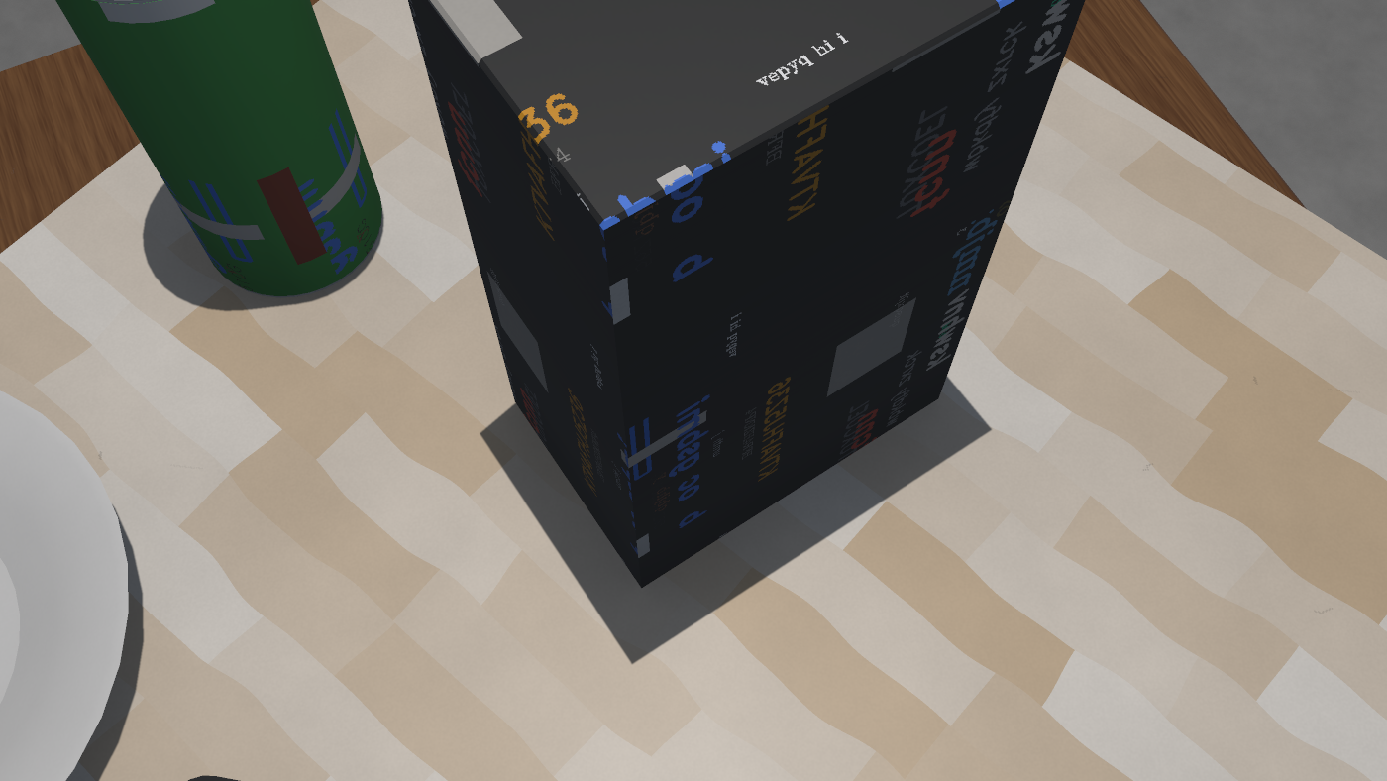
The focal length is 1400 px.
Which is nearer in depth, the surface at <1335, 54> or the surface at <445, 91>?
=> the surface at <445, 91>
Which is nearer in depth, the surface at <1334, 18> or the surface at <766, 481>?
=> the surface at <766, 481>
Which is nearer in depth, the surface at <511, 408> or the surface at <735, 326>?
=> the surface at <735, 326>
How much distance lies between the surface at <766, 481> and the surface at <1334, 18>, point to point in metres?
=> approximately 1.201 m
